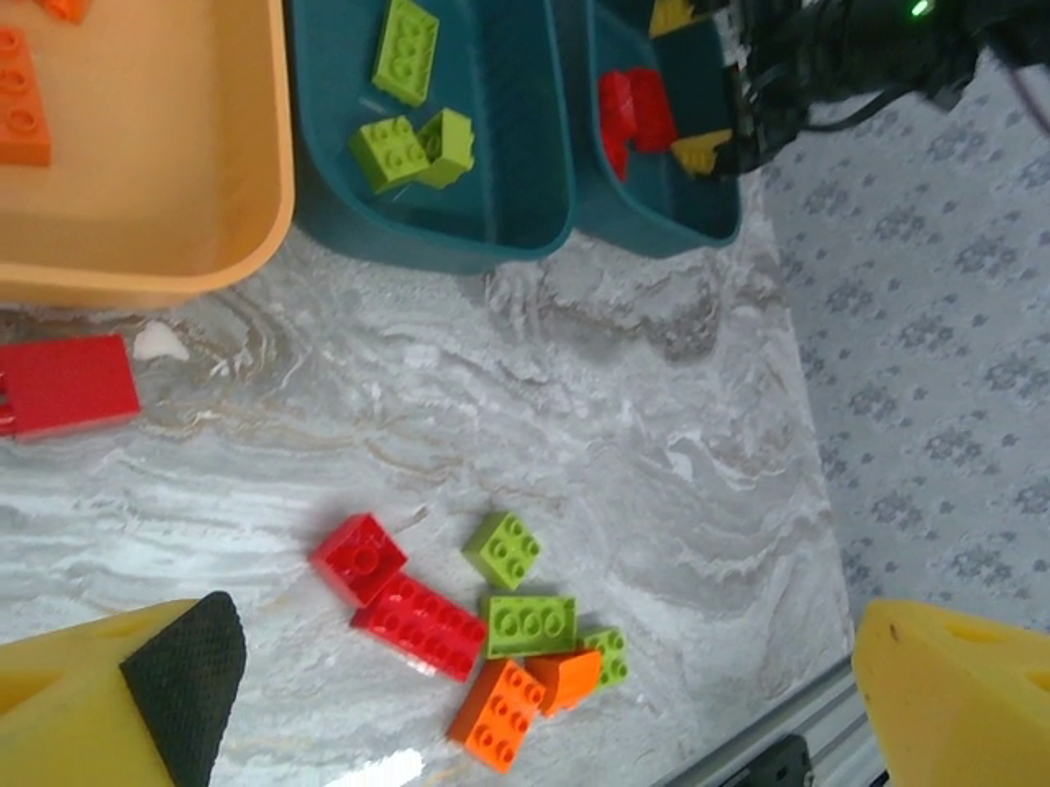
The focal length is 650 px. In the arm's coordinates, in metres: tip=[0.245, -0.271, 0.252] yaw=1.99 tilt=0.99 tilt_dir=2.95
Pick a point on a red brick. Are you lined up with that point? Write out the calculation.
Red brick: pixel (66, 386)
Spot straight below the gripper: (167, 612)
Offset right in the image ≈ -0.053 m
Offset up in the image ≈ 0.078 m
Image right, in the arm's axes = (cos(yaw), sin(yaw)) = (cos(1.99), sin(1.99)) = (-0.407, 0.913)
Image up, in the arm's axes = (-sin(yaw), cos(yaw)) = (-0.913, -0.407)
Move = offset right × image right + offset up × image up = -0.053 × (-0.407, 0.913) + 0.078 × (-0.913, -0.407) = (-0.050, -0.080) m
New position = tip + move = (0.245, -0.271) + (-0.050, -0.080) = (0.195, -0.351) m
Distance to move = √((-0.050)² + (-0.080)²) = 0.094 m
Lined up (within 0.02 m)? 0.094 ≥ 0.02, so no
